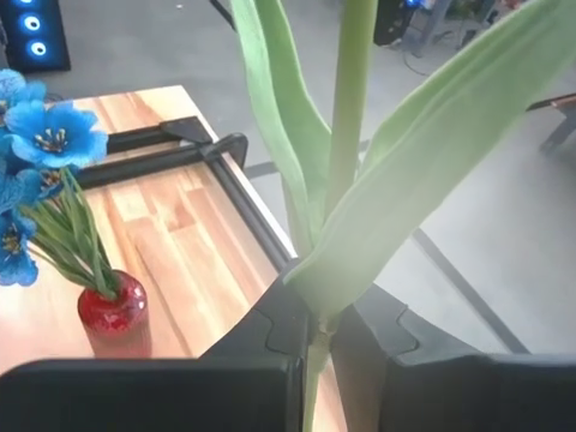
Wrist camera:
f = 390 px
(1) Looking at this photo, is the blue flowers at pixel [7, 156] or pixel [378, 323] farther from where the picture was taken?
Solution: blue flowers at pixel [7, 156]
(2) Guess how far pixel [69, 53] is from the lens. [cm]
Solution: 204.1
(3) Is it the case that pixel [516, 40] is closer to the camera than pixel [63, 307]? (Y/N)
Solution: Y.
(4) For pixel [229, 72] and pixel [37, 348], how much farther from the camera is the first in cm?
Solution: 188.9
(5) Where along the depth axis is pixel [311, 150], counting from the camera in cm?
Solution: 10.7
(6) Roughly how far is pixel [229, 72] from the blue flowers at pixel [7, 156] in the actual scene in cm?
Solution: 227.7
